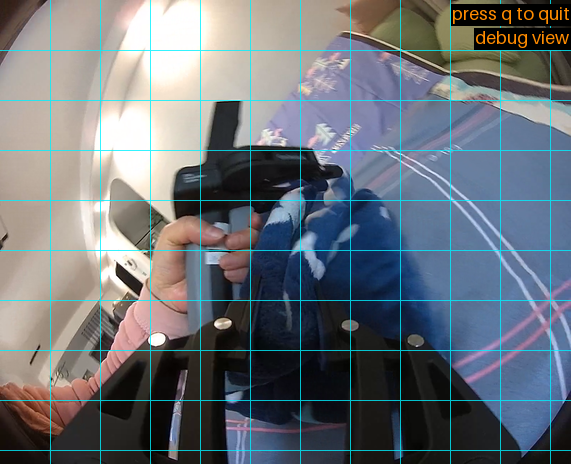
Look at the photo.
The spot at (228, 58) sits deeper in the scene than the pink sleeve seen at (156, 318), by 1.03 m.
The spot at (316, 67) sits 1.06 m from the camera.
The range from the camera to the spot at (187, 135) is 1.59 m.
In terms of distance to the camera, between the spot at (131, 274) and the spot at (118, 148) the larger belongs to the spot at (131, 274).
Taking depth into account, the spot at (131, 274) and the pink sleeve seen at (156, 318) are 4.25 m apart.
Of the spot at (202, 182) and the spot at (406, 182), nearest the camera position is the spot at (202, 182).
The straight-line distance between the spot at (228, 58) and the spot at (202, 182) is 1.60 m.
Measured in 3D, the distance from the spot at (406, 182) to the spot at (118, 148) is 2.62 m.
